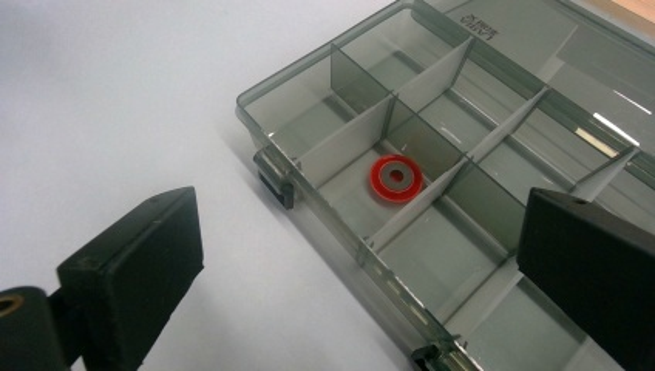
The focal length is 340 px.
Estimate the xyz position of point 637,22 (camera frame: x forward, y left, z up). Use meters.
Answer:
(0.235, -0.217, 0.114)

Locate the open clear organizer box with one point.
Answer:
[325, 76]

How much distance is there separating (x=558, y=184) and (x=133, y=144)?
10.00 inches

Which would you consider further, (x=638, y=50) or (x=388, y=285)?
(x=638, y=50)

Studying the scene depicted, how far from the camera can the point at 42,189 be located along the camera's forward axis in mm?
193

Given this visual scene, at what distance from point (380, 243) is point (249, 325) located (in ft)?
0.24

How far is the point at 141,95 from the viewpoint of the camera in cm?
22.3

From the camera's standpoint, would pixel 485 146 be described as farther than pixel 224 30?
No

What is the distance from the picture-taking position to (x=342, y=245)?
0.17 meters

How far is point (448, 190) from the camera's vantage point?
181mm

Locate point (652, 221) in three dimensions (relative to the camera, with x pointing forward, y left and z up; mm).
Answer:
(181, -176, -20)

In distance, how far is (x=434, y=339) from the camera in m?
0.13

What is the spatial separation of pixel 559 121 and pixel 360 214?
0.393 ft

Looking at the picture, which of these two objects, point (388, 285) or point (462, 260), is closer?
point (388, 285)

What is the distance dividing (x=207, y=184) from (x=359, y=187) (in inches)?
3.44

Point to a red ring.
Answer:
[394,180]

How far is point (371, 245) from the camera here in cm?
13.7

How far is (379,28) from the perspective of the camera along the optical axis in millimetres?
208

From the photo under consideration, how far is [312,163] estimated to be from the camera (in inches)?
6.43
